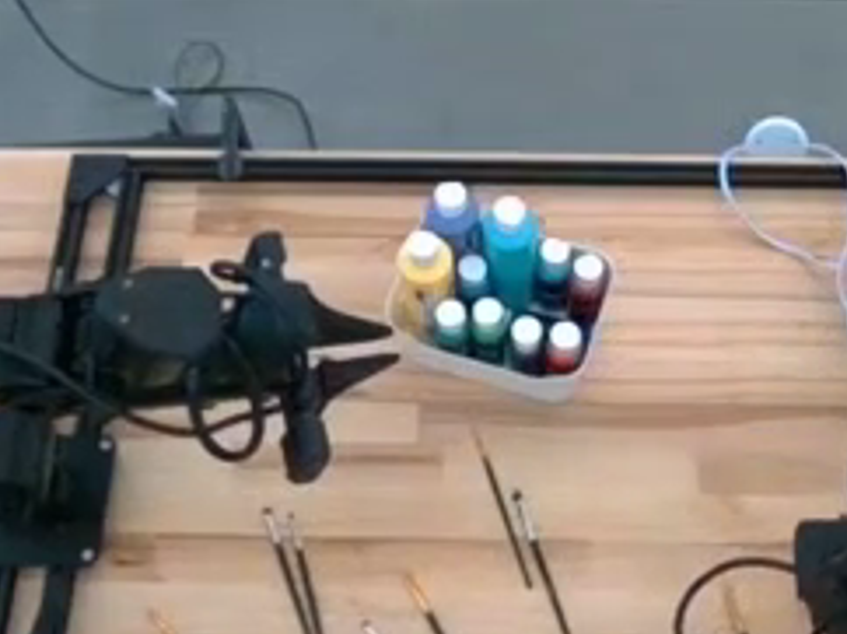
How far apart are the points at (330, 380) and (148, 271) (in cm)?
15.3
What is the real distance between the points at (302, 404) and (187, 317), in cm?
12.6
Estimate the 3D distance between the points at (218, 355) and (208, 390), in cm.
2.6
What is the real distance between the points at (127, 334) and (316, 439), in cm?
15.1
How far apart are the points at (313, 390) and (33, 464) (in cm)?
29.1
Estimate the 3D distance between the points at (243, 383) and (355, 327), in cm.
9.8
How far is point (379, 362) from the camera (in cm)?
82.7
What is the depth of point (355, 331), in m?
0.837
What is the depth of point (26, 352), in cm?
71.3
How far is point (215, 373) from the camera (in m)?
0.753
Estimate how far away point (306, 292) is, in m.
0.752
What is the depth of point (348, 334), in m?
0.841
